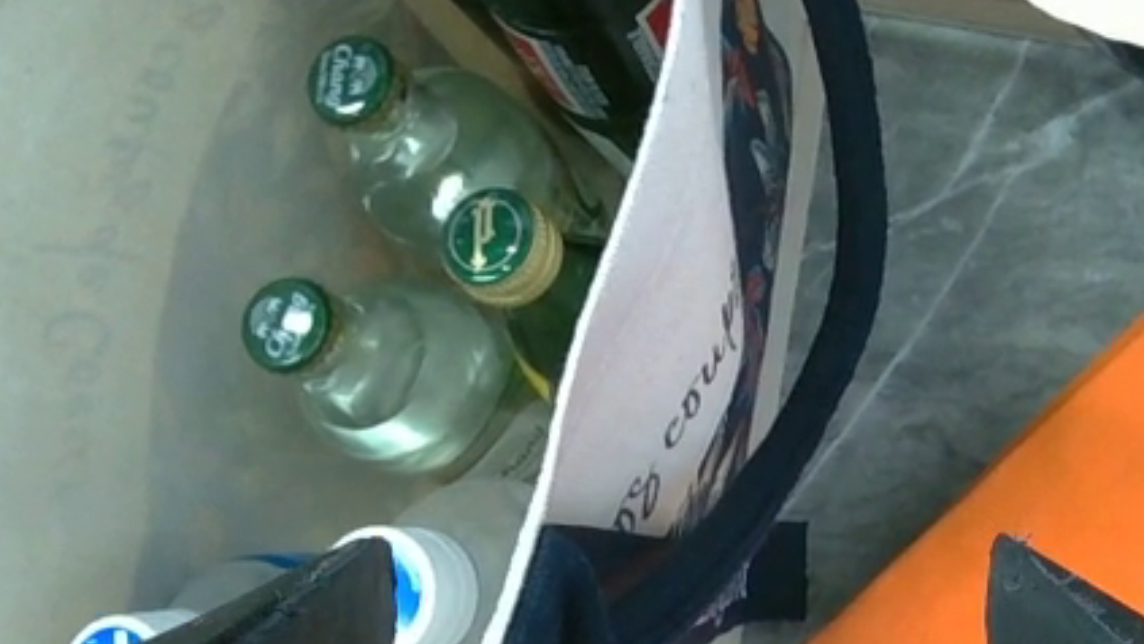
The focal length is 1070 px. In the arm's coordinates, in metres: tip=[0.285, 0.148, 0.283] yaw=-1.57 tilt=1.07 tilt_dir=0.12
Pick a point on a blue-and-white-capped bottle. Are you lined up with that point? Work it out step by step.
Blue-and-white-capped bottle: pixel (417, 591)
Spot straight below the gripper: (860, 600)
Gap right in the image ≈ -0.078 m
Gap up in the image ≈ -0.001 m
Image right, in the arm's axes = (cos(yaw), sin(yaw)) = (cos(-1.57), sin(-1.57)) = (0.001, -1.000)
Image up, in the arm's axes = (-sin(yaw), cos(yaw)) = (1.000, 0.001)
Move = gap right · image right + gap up · image up = -0.078 · (0.001, -1.000) + (-0.001) · (1.000, 0.001) = (-0.001, 0.078) m
New position = tip + move = (0.285, 0.148) + (-0.001, 0.078) = (0.284, 0.226) m
Distance to move = √((-0.001)² + 0.078²) = 0.078 m
Lined up (within 0.02 m)? 0.078 ≥ 0.02, so no
